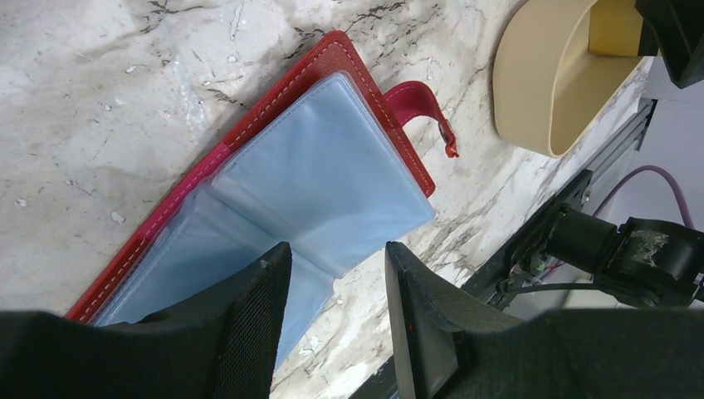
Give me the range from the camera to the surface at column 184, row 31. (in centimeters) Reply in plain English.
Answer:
Measured from the camera, the surface at column 184, row 31 is 10.9 cm away.
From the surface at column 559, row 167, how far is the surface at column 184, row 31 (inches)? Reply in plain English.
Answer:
From the surface at column 559, row 167 to the surface at column 184, row 31 it is 15.8 in.
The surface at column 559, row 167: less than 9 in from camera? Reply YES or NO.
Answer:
NO.
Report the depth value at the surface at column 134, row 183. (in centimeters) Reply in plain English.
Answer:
The surface at column 134, row 183 sits 11.6 cm from the camera.
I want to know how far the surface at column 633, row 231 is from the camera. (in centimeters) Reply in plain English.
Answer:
The surface at column 633, row 231 sits 36.1 cm from the camera.
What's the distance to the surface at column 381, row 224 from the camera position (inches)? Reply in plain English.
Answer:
Along the camera's viewing axis, the surface at column 381, row 224 is 6.5 in out.
